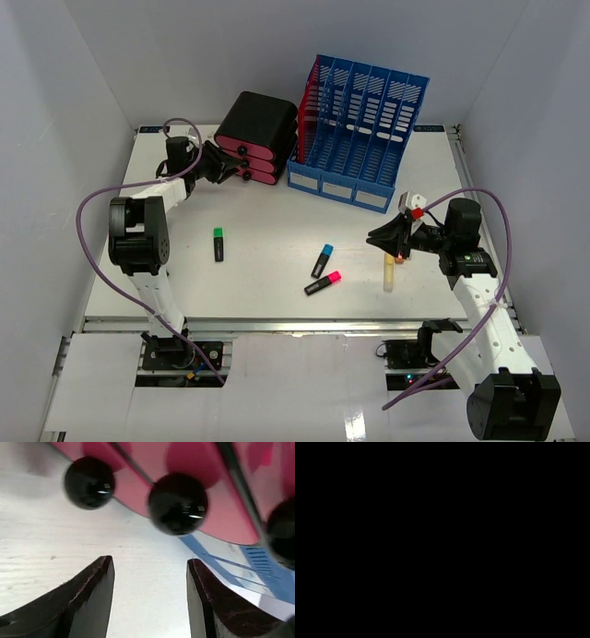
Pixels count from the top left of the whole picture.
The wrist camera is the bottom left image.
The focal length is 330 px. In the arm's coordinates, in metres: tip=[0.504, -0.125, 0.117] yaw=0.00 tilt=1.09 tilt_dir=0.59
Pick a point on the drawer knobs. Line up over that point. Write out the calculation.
Drawer knobs: at (177, 502)
Spot straight below the gripper: (21, 526)
Gap right in the picture ~ 0.003 m
Gap up in the picture ~ 0.030 m
Picture right, in the arm's axes = (cos(yaw), sin(yaw)) = (cos(0.00), sin(0.00)) = (1.000, 0.000)
Picture up, in the arm's axes = (-sin(yaw), cos(yaw)) = (0.000, 1.000)
Move = gap right * picture right + gap up * picture up = 0.003 * (1.000, 0.000) + 0.030 * (0.000, 1.000) = (0.003, 0.030) m
Target = tip + move = (0.504, -0.125) + (0.003, 0.030) = (0.507, -0.095) m
Length of the move = sqrt(0.003**2 + 0.030**2) = 0.030 m
Lined up to begin with (within 0.02 m)? 0.030 >= 0.02, so no
